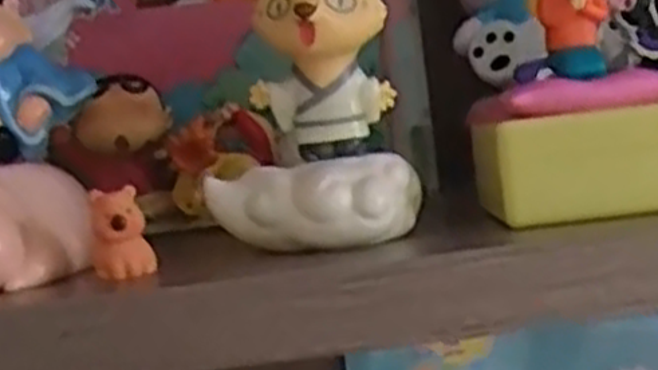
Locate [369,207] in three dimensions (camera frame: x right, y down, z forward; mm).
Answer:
(9, 5, 232)

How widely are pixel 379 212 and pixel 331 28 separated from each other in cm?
4.3

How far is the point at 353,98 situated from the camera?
246mm

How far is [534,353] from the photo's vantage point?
49.2 centimetres

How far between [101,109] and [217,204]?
138 millimetres

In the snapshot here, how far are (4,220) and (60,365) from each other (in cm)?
4.8

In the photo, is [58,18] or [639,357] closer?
[58,18]

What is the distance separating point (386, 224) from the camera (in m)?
0.236

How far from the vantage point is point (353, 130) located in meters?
0.246

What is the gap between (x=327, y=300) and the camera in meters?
0.210

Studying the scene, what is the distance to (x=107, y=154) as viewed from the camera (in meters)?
0.373

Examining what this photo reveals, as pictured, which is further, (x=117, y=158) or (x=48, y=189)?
(x=117, y=158)

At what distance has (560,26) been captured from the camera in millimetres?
256

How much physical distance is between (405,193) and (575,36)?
0.197 feet

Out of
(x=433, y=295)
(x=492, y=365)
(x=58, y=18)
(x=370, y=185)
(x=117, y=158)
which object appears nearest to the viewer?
(x=433, y=295)

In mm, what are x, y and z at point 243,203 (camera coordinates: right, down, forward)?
(-20, 4, 241)

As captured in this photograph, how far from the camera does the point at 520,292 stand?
0.706 ft

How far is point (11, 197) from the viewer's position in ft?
0.800

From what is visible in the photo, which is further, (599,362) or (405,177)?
(599,362)

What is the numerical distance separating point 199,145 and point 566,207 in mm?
136

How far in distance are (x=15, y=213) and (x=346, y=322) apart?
85mm

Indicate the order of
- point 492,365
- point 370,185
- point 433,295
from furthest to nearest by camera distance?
point 492,365 → point 370,185 → point 433,295

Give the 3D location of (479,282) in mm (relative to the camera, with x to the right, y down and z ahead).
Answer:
(31, 20, 214)
